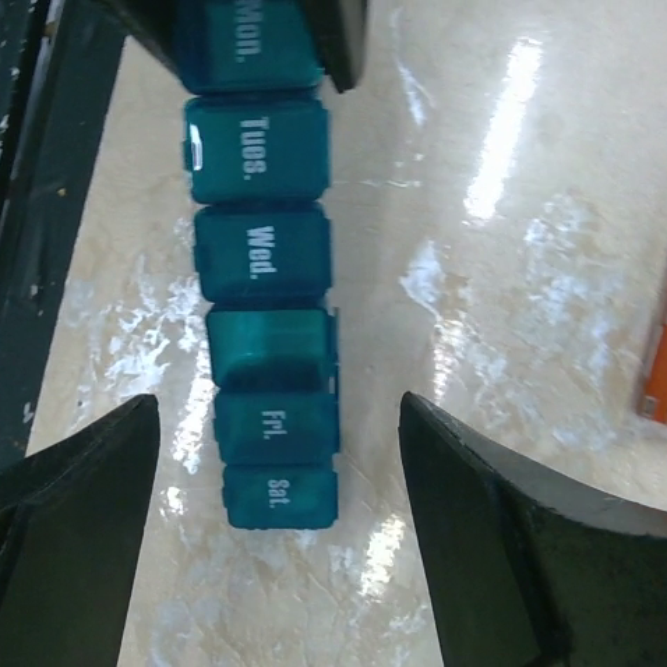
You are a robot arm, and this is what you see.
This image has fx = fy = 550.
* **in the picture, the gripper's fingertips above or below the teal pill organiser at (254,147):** below
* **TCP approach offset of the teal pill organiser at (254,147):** 53 mm
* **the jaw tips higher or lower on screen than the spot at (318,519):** higher
